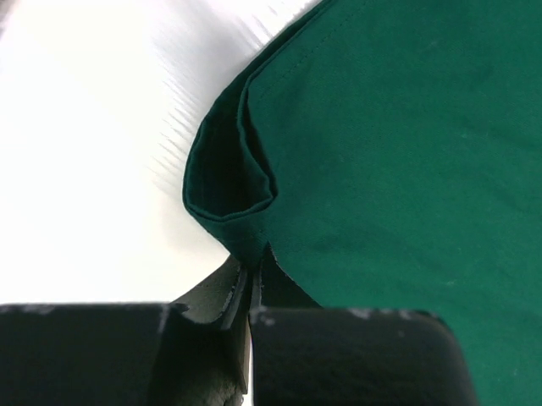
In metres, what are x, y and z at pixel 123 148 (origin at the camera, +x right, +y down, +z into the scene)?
(-0.067, -0.027, 0.152)

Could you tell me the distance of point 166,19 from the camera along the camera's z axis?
0.130 m

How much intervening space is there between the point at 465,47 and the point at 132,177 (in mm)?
167

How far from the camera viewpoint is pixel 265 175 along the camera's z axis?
0.166 metres

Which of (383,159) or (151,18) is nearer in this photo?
(151,18)

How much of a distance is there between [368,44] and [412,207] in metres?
0.092

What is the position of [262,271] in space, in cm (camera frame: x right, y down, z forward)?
(-0.2, 2.0, 10.2)

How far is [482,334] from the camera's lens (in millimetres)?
241

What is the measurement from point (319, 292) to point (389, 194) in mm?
74

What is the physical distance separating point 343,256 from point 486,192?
90mm

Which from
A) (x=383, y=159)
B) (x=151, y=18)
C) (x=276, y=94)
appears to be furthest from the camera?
(x=383, y=159)

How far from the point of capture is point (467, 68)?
157 mm

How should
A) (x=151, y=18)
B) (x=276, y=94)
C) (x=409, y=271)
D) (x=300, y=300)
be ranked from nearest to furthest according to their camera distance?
(x=300, y=300) → (x=151, y=18) → (x=276, y=94) → (x=409, y=271)

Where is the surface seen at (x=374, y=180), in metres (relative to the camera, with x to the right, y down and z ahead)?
(0.057, -0.014, 0.180)

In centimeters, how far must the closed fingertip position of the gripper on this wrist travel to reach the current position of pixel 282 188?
3.9

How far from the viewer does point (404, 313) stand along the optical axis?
0.109 feet

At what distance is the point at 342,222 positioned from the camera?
18.9 centimetres

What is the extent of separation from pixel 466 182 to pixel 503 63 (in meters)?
0.062

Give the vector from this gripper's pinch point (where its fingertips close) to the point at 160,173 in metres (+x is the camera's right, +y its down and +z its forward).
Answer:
(-0.047, -0.033, 0.011)

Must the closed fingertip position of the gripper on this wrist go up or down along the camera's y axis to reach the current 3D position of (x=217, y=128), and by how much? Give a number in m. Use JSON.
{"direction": "up", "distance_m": 0.054}

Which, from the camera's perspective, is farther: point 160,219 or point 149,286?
point 149,286

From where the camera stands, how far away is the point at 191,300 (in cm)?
7.9

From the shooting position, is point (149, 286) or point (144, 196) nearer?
point (144, 196)

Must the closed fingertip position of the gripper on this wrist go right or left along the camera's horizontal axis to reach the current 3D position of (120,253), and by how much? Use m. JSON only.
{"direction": "left", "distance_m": 0.076}

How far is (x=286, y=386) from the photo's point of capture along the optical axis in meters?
0.029

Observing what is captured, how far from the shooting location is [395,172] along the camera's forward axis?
0.587 ft

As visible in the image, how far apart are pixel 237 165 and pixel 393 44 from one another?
0.091m
